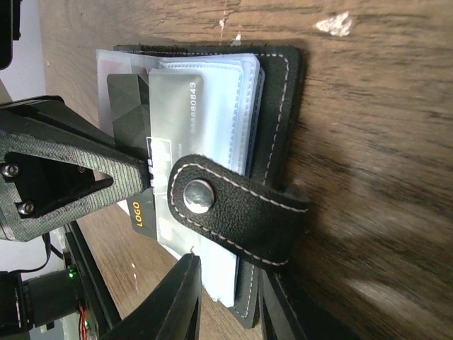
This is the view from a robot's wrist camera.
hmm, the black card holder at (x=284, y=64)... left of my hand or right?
That's right.
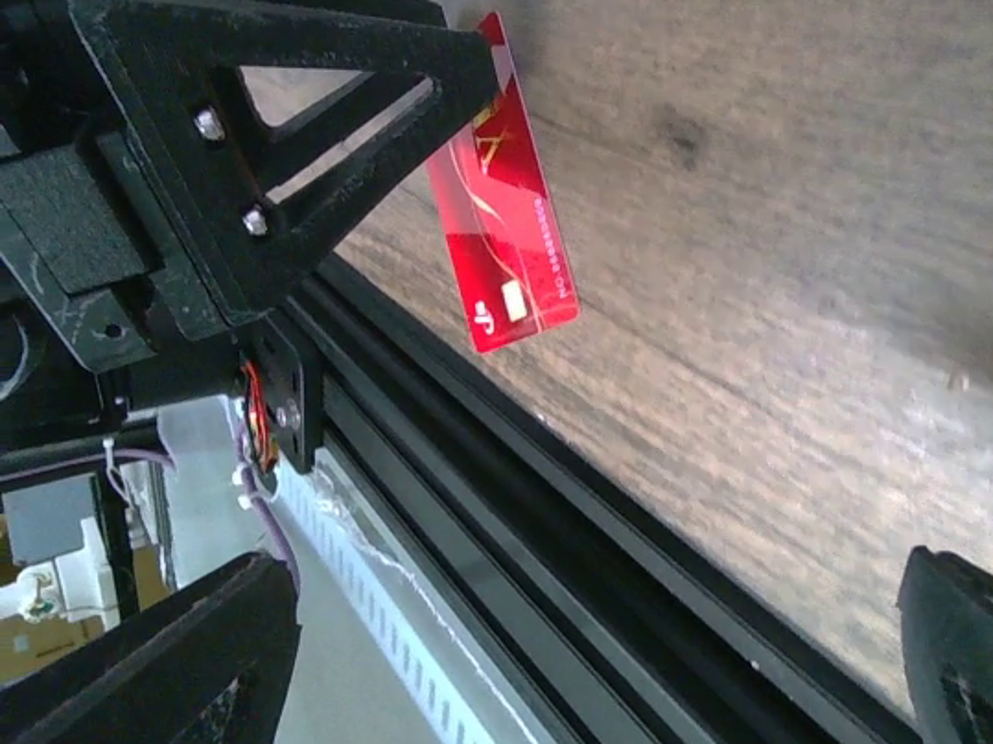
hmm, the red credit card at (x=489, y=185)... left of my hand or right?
That's left.
